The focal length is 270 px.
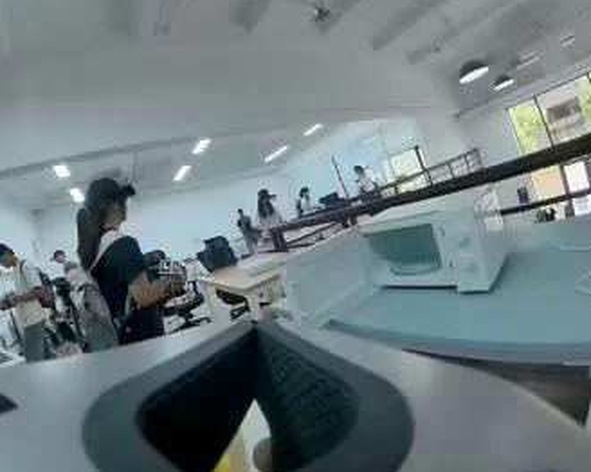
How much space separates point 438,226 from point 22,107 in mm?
3289

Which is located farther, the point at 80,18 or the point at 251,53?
the point at 251,53

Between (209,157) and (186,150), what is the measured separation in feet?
1.68

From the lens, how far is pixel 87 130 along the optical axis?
1.98 metres

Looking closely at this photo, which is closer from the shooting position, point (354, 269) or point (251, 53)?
point (354, 269)

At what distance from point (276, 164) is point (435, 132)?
3.52 meters

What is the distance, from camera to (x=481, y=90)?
538.8 centimetres

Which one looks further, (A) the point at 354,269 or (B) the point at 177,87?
(B) the point at 177,87

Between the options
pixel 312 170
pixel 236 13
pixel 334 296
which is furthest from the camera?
pixel 312 170

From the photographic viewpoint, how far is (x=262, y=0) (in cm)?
248.7

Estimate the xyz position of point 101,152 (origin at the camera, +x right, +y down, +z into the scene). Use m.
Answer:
(-1.835, -0.753, 2.109)

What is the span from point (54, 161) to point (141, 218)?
10.068ft

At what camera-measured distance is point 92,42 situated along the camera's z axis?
77.33 inches

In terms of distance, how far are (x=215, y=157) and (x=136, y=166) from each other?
5.527 ft

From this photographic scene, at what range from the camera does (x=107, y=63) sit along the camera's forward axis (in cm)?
207.0

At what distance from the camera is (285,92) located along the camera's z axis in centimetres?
330.5

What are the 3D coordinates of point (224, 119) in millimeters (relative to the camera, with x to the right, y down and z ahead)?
(-786, -1298, 2788)

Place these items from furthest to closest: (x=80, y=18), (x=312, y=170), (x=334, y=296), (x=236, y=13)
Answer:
(x=312, y=170) → (x=236, y=13) → (x=80, y=18) → (x=334, y=296)

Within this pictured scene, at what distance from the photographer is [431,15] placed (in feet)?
12.16

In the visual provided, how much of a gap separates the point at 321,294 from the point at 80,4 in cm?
315.4

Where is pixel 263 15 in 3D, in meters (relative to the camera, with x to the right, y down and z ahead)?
(-0.318, -2.677, 2.648)

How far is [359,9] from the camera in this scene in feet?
11.13

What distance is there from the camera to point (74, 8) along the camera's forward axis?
1.49 m
